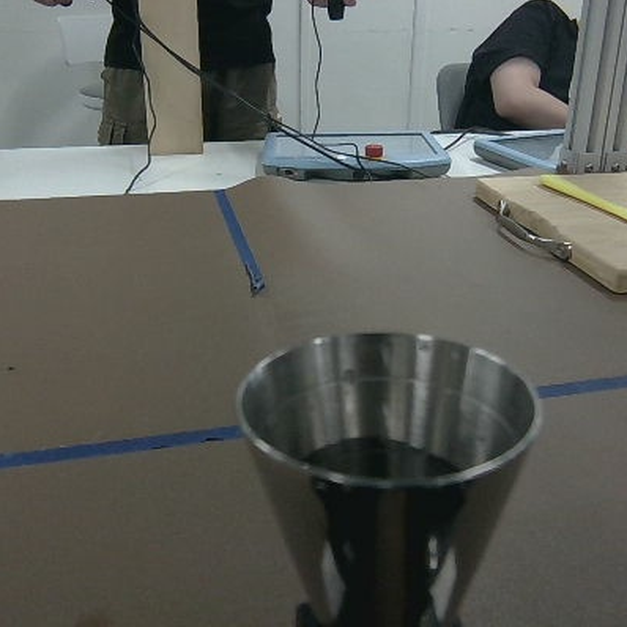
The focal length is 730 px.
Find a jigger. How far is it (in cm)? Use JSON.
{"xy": [389, 438], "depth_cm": 20.9}
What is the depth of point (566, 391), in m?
0.376
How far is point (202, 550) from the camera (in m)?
0.268
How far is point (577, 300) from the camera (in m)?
0.481
